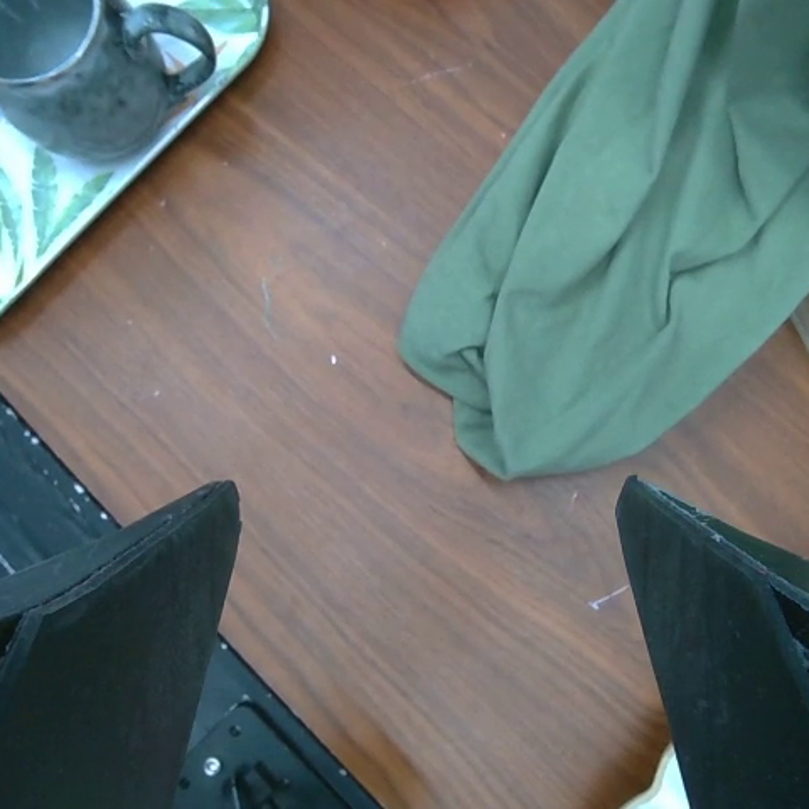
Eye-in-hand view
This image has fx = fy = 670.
To measure how far the grey cup is from the gripper, holding the tape's zero end at the grey cup, which way would the tape run as seen from the camera, left or right? -> Right.
If the grey cup were slid sideways to the farther side edge of the photo, which edge would it reach, left or right? -> Right.
